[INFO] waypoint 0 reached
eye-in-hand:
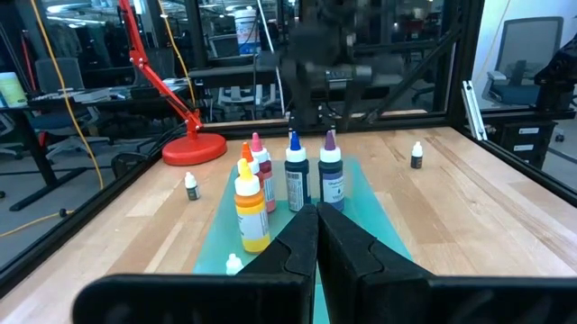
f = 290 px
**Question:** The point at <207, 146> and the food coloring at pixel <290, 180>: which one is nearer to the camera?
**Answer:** food coloring at pixel <290, 180>

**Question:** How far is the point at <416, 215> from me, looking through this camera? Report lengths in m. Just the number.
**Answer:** 0.40

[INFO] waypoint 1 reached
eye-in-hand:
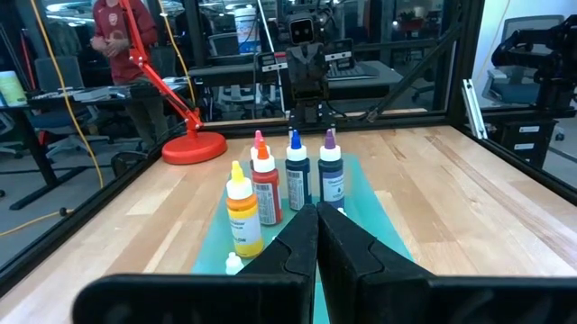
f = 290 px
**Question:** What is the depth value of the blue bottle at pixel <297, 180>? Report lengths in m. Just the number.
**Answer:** 0.42

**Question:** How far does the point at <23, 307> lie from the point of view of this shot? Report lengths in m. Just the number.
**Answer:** 0.31

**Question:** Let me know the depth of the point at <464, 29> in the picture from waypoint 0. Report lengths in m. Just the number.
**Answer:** 0.63

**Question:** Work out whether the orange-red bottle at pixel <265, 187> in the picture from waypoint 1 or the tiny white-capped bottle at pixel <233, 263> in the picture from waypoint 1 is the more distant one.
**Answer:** orange-red bottle

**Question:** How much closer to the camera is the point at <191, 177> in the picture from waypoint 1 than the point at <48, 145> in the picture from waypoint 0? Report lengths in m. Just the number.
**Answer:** 1.63

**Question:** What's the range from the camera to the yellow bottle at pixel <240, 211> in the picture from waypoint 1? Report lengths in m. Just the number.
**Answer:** 0.33

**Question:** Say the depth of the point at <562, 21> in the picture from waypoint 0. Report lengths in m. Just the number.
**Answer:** 2.05

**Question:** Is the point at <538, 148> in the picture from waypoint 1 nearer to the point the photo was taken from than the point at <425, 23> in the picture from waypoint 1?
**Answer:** Yes.

